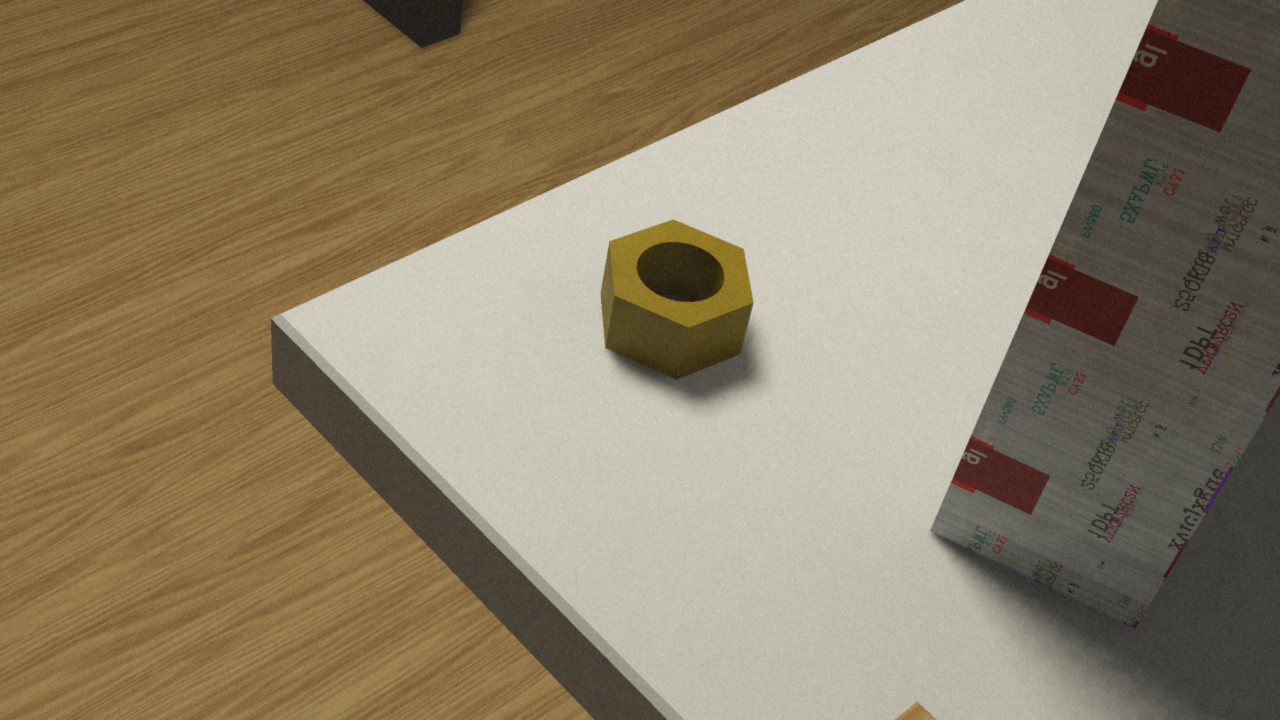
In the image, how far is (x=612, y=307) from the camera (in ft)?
1.43

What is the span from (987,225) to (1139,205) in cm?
18.1

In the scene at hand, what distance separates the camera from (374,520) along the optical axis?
124.3 centimetres

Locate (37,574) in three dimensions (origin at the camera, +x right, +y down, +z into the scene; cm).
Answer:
(-43.8, 15.6, 116.4)

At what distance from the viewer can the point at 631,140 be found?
163.2 centimetres

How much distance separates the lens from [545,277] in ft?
1.52

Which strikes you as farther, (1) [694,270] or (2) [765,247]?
(2) [765,247]

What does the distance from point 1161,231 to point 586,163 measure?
4.216 feet

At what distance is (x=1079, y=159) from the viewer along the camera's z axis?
1.783 feet

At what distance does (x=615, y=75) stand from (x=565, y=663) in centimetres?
136.9

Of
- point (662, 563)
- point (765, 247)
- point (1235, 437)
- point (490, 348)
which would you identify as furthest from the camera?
point (765, 247)

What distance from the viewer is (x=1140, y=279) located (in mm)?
341

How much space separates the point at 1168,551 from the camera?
1.251 ft

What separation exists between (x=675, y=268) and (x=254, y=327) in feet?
3.19

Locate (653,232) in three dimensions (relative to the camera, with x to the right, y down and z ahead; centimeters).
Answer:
(0.4, -3.6, 45.2)

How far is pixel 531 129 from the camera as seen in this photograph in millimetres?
1621

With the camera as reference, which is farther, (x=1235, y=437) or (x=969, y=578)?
(x=969, y=578)

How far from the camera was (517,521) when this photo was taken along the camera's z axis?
15.68 inches

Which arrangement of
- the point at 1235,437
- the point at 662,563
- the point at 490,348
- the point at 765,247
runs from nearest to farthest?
the point at 1235,437 < the point at 662,563 < the point at 490,348 < the point at 765,247

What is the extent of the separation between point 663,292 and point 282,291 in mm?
995

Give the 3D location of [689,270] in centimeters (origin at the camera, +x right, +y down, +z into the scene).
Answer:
(1.4, -2.6, 45.7)

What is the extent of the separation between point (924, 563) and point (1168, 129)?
13.7 centimetres
